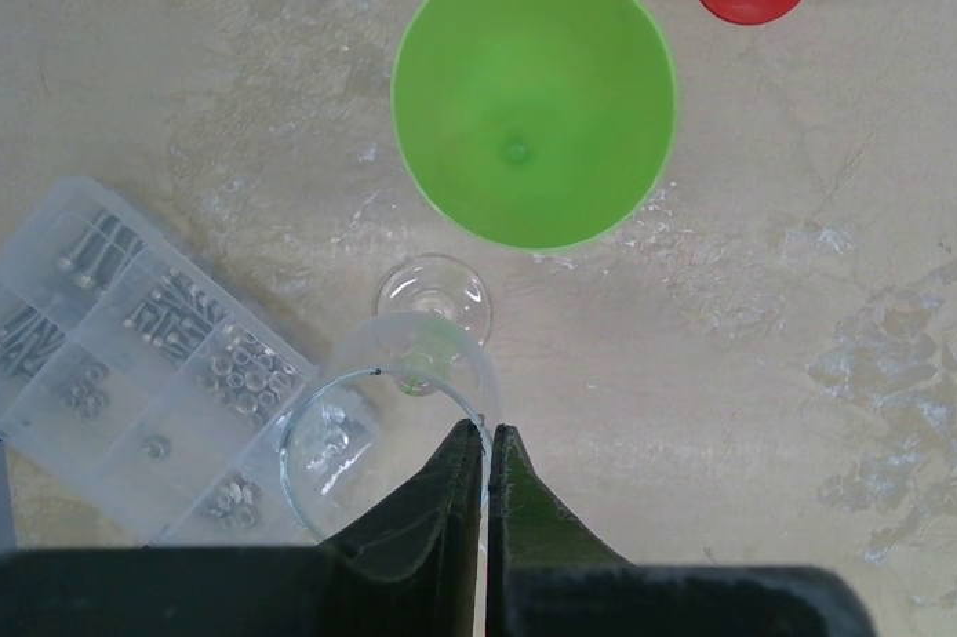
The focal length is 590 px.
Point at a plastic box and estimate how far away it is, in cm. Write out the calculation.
Location: (111, 359)
Edges: (76, 489), (235, 293)
Span in pixels = √((235 - 76)² + (489 - 293)²) = 252 px
Real span ≈ 13.8 cm
Depth = focal length × real span / span in pixels = 590 × 13.8 / 252 = 32.3 cm
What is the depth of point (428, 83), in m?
0.188
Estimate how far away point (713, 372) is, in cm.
36.0
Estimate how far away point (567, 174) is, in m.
0.244
